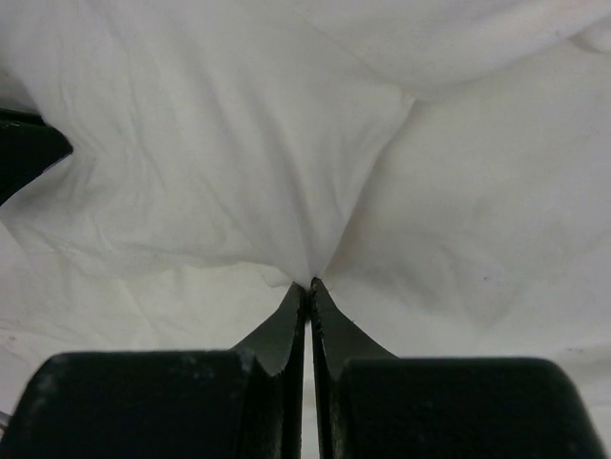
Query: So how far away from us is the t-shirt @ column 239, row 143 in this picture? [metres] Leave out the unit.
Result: 0.14
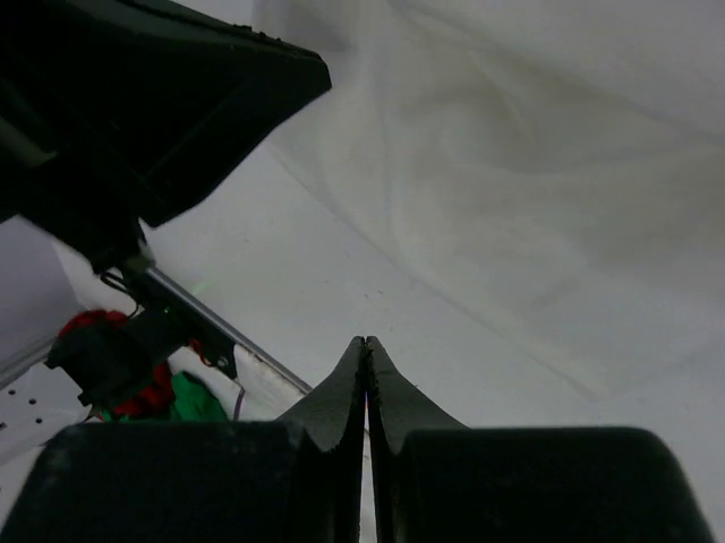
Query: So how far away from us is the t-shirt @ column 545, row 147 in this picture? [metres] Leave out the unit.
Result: 0.19
